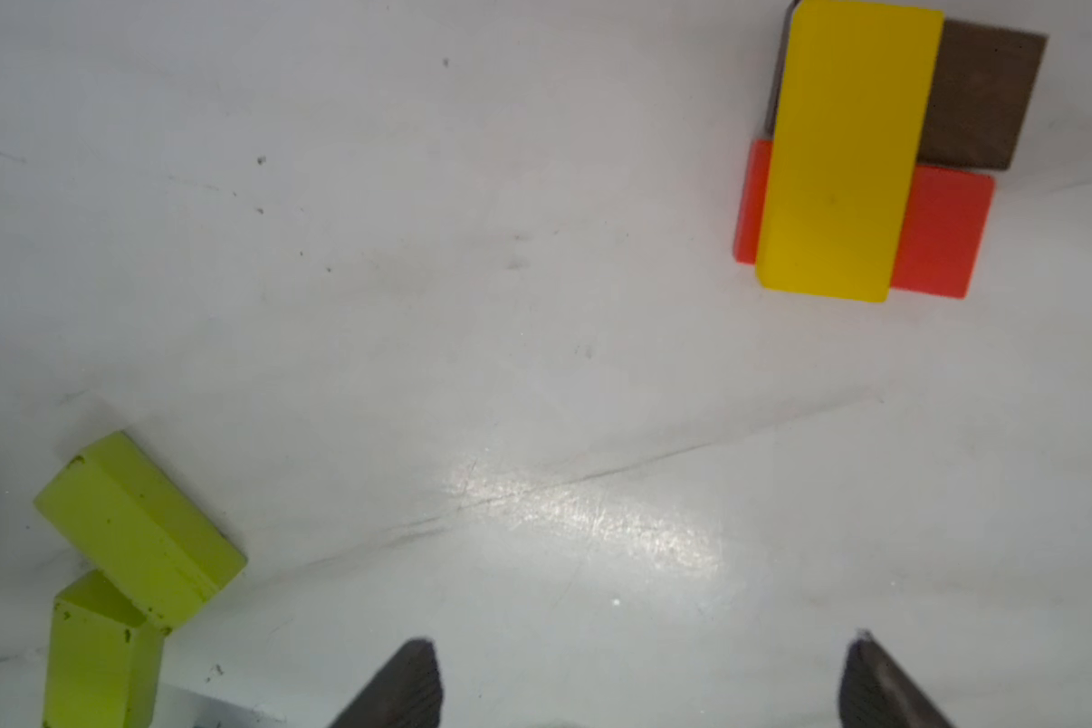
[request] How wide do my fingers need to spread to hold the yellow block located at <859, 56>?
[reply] Looks like 3.2 cm.
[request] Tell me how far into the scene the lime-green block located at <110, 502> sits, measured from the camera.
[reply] Its depth is about 19.5 cm.
